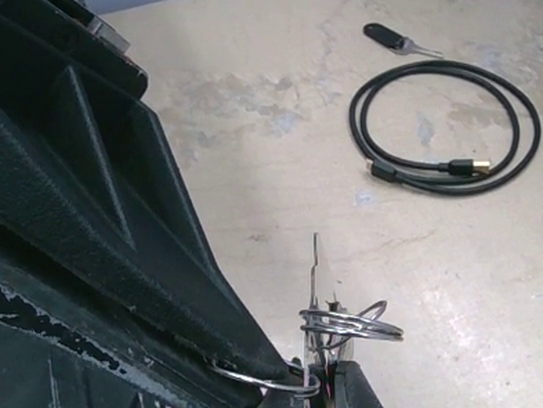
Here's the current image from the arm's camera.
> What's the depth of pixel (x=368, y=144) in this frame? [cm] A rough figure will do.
approx. 50 centimeters
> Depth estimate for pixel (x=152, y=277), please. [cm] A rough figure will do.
approx. 11 centimeters
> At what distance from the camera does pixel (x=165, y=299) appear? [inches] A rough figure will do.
approx. 4 inches
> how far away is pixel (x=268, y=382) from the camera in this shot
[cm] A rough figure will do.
approx. 11 centimeters
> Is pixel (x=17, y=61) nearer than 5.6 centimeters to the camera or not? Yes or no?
no
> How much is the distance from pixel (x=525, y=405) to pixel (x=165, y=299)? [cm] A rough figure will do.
approx. 32 centimeters
